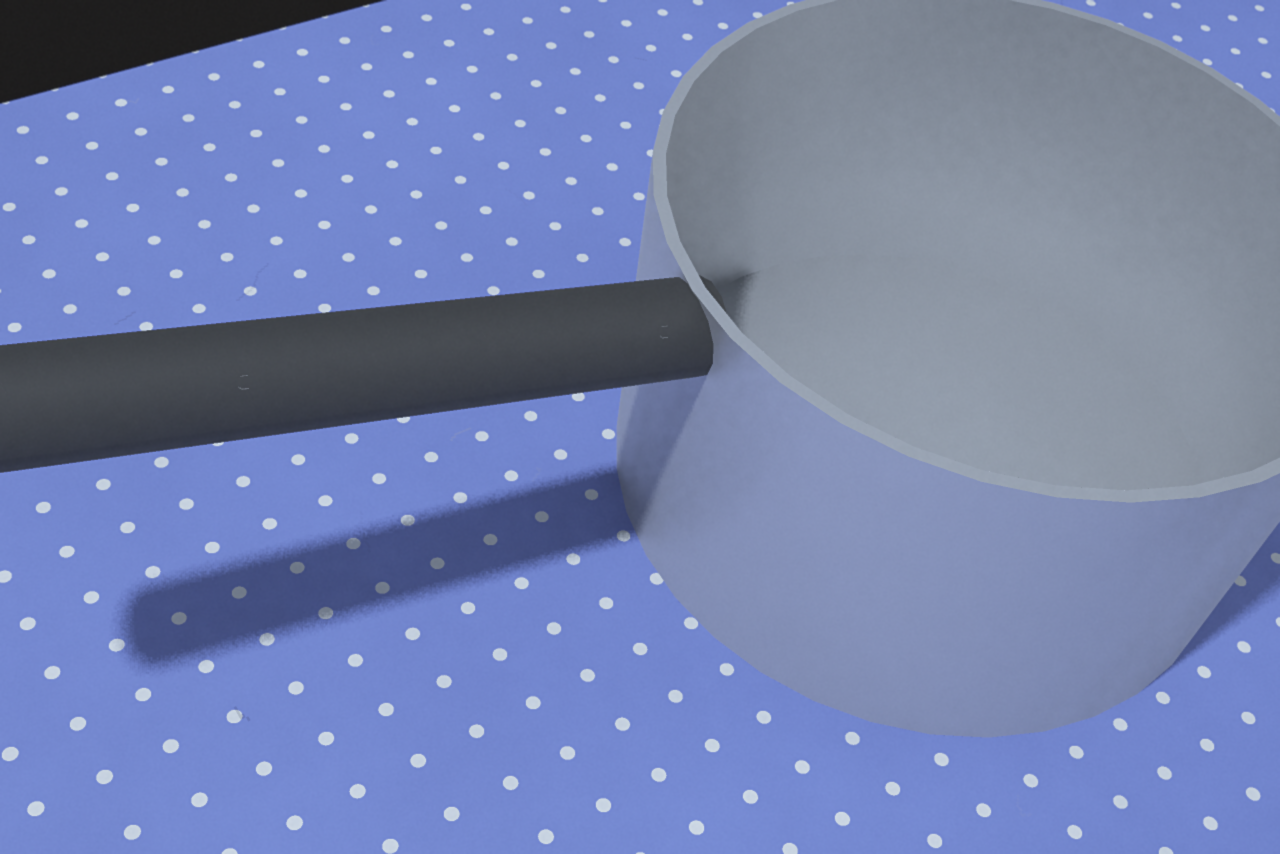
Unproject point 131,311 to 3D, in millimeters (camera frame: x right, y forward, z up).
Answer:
(-138, 444, 31)

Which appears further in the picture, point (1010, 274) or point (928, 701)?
point (1010, 274)

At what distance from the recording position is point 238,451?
0.42 meters

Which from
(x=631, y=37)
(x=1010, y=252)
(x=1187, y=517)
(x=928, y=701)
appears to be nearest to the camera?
(x=1187, y=517)

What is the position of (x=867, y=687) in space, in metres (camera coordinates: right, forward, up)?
(0.053, 0.378, -0.060)

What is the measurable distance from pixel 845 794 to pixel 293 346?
168 millimetres

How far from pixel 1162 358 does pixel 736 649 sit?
0.521 ft

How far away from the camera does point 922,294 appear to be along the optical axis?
0.48 metres

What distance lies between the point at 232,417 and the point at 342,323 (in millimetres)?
28

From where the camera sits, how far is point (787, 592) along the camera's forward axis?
14.43 inches

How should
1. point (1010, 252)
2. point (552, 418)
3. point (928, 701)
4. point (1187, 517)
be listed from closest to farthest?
point (1187, 517), point (928, 701), point (552, 418), point (1010, 252)

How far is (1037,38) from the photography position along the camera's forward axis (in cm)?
43.1

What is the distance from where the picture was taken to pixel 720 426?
0.35 meters

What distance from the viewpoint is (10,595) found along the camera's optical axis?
0.38 metres

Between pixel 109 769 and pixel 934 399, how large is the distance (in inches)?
9.28

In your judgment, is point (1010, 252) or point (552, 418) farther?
point (1010, 252)

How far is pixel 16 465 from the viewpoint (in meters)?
0.28

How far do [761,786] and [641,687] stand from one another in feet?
0.12

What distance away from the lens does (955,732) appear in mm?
387

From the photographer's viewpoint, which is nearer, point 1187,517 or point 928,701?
point 1187,517

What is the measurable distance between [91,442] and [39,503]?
0.13 meters

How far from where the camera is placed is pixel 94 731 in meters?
0.36

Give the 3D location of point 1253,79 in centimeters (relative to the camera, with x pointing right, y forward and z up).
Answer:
(21.9, 58.2, 12.4)
